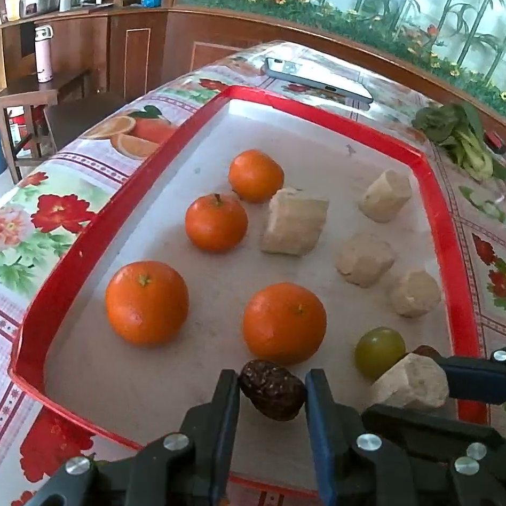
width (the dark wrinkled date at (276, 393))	1.8 cm.
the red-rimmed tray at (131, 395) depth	12.2 cm.
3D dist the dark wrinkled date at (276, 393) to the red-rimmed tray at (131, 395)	6.1 cm.
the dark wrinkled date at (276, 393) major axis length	2.5 cm.
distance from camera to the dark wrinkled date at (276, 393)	11.2 cm.
